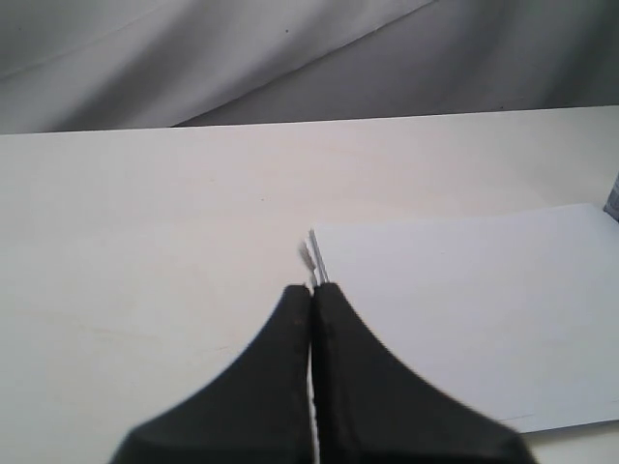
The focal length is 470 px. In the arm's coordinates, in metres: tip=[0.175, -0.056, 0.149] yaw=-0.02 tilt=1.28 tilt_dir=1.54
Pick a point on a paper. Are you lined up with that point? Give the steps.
Paper: at (497, 306)
Going straight down, the gripper lands: below the picture
Gap right in the picture ≈ 0.160 m
Gap up in the picture ≈ 0.181 m
Picture right, in the arm's axes = (cos(yaw), sin(yaw)) = (cos(-0.02), sin(-0.02)) = (1.000, -0.020)
Picture up, in the arm's axes = (-sin(yaw), cos(yaw)) = (0.020, 1.000)
Move = gap right × picture right + gap up × picture up = 0.160 × (1.000, -0.020) + 0.181 × (0.020, 1.000) = (0.164, 0.178) m
Target = tip + move = (0.175, -0.056) + (0.164, 0.178) = (0.339, 0.122) m
Length of the move = √(0.164² + 0.178²) = 0.242 m
Lined up (within 0.02 m)? 0.242 ≥ 0.02, so no
